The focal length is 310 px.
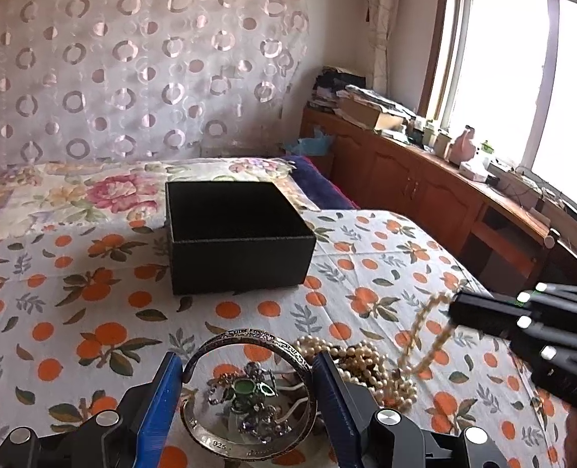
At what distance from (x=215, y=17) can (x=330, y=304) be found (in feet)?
6.658

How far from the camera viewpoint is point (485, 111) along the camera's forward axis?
5.022 ft

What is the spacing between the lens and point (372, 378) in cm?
20.3

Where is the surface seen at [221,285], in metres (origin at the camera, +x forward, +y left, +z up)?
(0.265, 0.059, -0.045)

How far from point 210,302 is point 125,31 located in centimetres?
194.8

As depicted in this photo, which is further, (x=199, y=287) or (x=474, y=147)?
(x=474, y=147)

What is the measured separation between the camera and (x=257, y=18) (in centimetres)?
170.8

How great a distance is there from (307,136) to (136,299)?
216.3 cm

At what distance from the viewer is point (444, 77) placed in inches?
66.78

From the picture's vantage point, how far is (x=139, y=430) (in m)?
0.060

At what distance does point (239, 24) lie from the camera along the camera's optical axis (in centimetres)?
168.6

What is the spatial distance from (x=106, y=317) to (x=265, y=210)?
214mm

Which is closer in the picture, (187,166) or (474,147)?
(187,166)

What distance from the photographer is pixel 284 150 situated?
2.073 m

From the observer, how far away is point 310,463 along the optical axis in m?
0.153

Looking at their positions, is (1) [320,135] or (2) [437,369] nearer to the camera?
(2) [437,369]

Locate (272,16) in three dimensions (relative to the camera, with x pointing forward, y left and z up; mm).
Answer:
(1735, 51, 1496)

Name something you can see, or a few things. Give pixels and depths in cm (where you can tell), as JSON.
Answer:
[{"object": "orange-print sheet", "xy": [98, 316], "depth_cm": 21.3}, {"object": "wooden cabinet", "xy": [426, 175], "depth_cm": 141.7}, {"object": "silver bangle", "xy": [244, 450]}, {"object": "green-stone brooch", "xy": [249, 394]}, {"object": "open black box", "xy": [239, 235]}]
